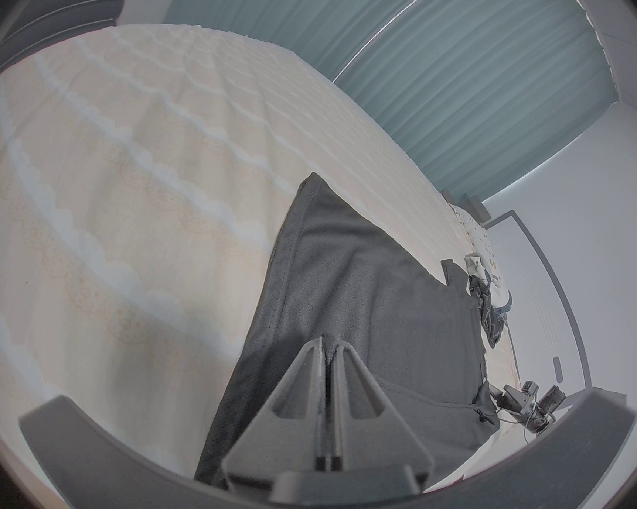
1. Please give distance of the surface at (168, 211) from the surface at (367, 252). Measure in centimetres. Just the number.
19.5
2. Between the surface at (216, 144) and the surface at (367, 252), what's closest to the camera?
surface at (216, 144)
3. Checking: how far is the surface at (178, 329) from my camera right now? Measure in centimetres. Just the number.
8.8
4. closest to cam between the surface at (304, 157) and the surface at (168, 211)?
surface at (168, 211)
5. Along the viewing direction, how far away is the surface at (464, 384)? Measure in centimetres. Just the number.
25.3
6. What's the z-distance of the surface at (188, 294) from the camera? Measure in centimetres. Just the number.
9.9
